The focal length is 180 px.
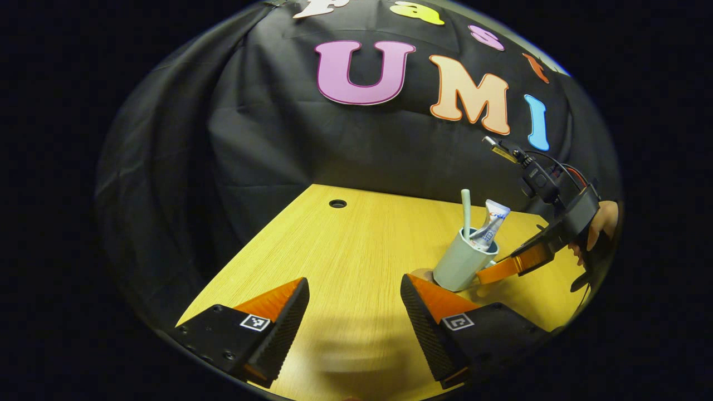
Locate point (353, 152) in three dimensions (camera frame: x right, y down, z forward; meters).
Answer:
(-0.010, -0.187, 0.554)

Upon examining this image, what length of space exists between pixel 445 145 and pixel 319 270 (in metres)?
0.55

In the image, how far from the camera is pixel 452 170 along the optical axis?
54.8cm

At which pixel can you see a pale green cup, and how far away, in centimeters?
[458,264], 21.9 centimeters

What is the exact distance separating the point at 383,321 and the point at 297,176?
21.95 inches

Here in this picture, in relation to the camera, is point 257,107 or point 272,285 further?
point 257,107

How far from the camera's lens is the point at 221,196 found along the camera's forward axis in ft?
1.83

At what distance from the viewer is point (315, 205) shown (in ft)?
1.62

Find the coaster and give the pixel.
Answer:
[421, 274]

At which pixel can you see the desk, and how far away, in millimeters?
[345,250], 338 millimeters

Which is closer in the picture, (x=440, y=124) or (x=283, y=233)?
(x=283, y=233)

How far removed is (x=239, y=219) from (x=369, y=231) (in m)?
0.56

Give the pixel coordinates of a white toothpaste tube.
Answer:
(494, 218)

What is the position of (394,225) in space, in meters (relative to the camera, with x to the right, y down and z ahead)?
(0.093, 0.062, 0.430)

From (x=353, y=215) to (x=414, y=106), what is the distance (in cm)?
41.8

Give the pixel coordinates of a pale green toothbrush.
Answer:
(465,209)

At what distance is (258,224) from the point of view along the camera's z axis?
0.65m

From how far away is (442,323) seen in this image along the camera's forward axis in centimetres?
6.5

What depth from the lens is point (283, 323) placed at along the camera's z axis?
0.235ft

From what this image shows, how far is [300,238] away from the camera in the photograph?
1.172 ft

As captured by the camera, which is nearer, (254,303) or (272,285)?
(254,303)

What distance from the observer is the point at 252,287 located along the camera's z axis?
218mm
